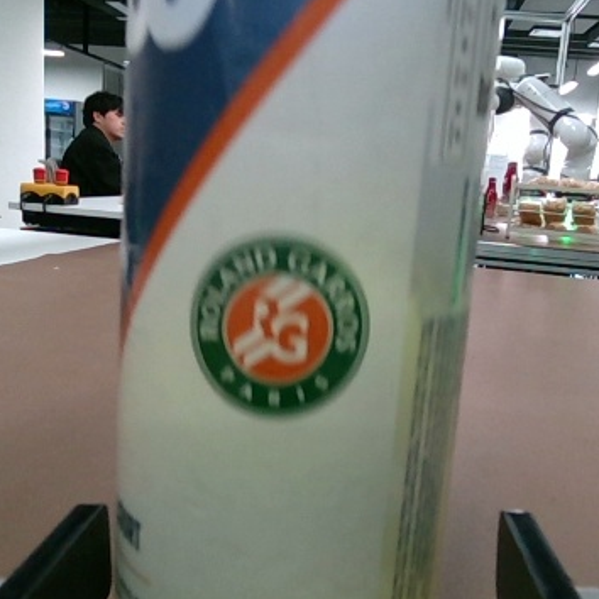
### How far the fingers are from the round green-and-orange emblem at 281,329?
It measures 8.2cm.

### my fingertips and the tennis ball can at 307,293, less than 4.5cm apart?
nope

